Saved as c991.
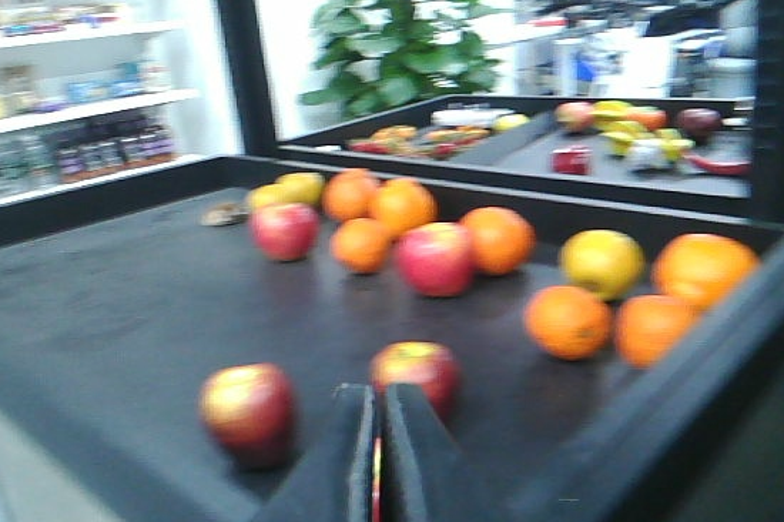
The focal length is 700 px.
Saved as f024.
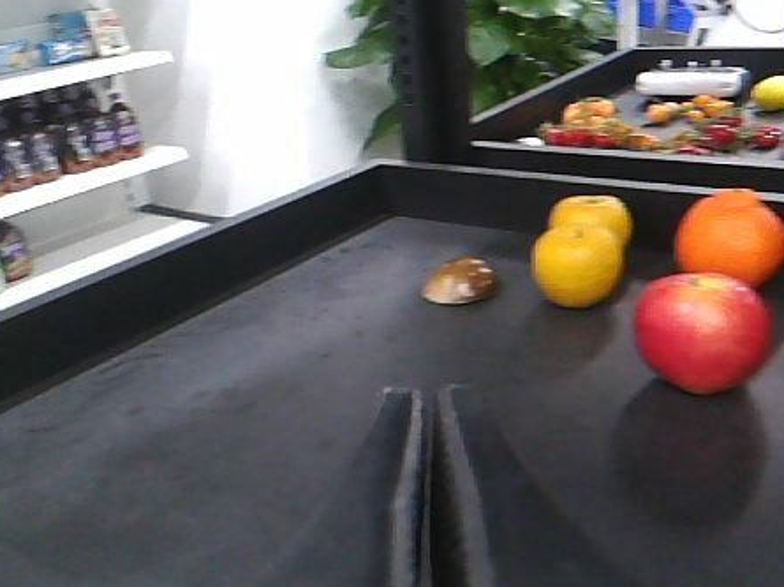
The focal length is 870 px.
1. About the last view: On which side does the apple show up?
right
